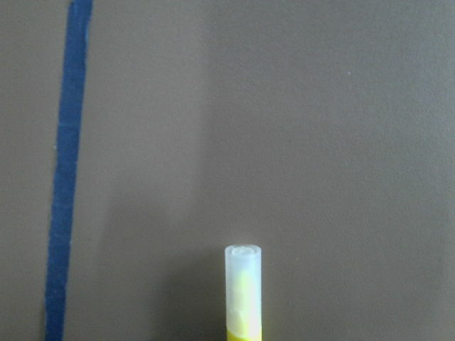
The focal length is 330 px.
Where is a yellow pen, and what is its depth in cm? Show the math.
Pixel: (244, 321)
Edge pixels: (226, 292), (260, 292)
Size in the image = 260 - 226 = 34 px
Actual size ≈ 1.5 cm
Distance = focal length × actual size / size in the image = 330 × 1.5 / 34 = 14.6 cm
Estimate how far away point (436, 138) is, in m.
0.146
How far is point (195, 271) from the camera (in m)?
0.152
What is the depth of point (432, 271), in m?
0.152
